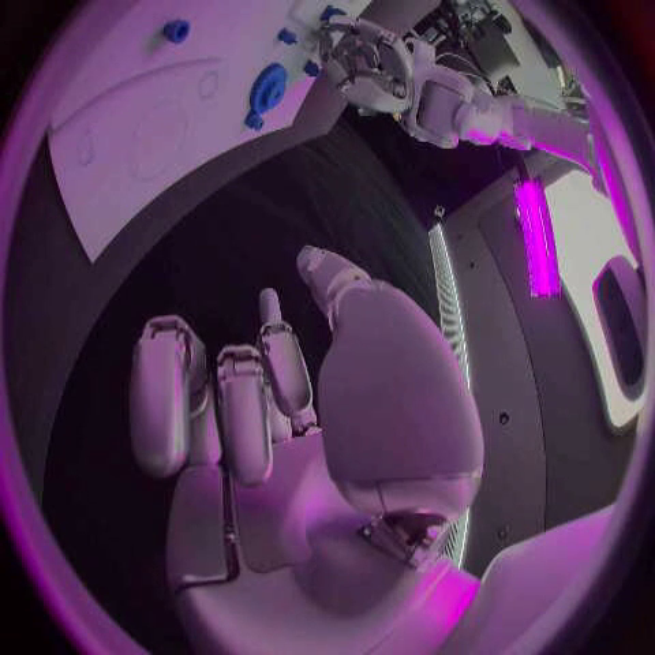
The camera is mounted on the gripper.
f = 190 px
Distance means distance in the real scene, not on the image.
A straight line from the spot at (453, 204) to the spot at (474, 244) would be 973 millimetres long.
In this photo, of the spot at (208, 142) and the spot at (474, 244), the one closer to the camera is the spot at (208, 142).
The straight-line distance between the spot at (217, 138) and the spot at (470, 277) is 2275 millimetres.
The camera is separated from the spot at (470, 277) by 1605 millimetres.
